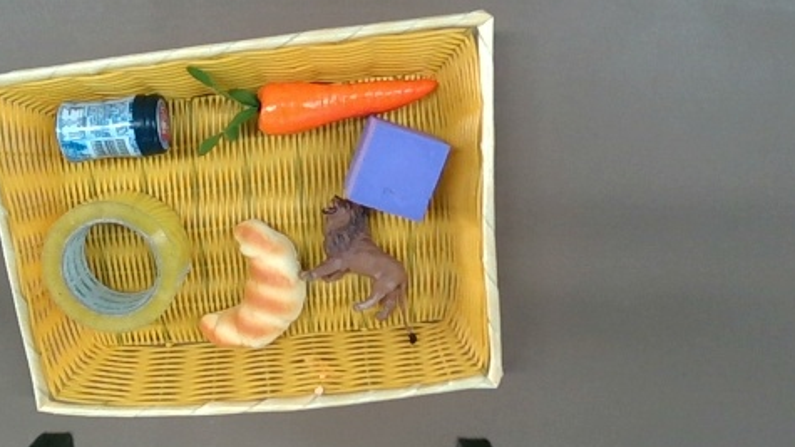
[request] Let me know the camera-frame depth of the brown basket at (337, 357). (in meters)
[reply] 0.561 m
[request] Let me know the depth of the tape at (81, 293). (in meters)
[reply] 0.540 m
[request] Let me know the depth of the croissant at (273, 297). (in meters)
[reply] 0.544 m
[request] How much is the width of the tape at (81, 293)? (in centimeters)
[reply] 11.9 cm
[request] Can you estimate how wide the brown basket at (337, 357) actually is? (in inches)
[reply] 15.2 in
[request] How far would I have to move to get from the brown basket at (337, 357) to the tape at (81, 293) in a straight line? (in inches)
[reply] 8.8 in
